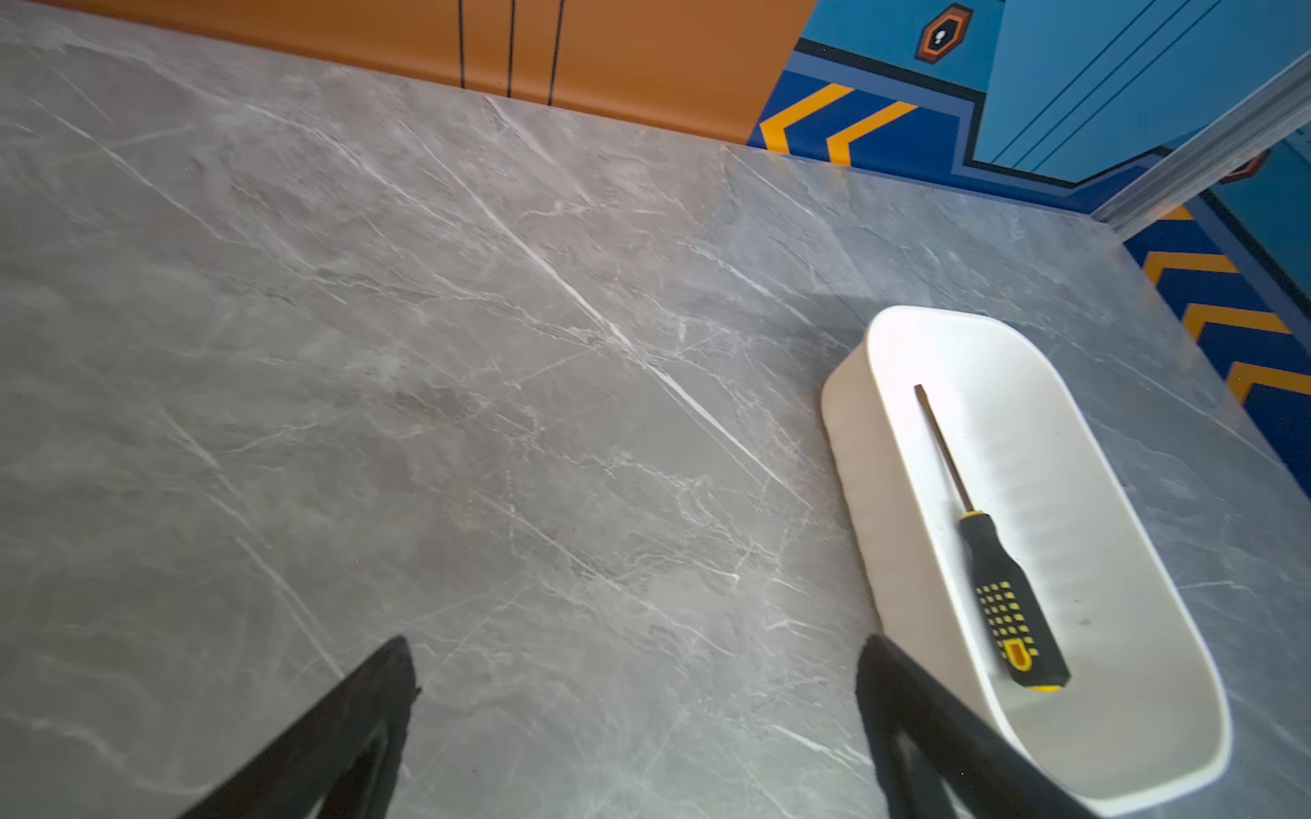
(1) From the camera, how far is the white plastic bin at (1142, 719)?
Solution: 24.7 centimetres.
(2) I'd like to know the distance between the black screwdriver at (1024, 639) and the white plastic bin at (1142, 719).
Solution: 6.2 centimetres.
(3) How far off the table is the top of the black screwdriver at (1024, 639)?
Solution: 3.0 centimetres.
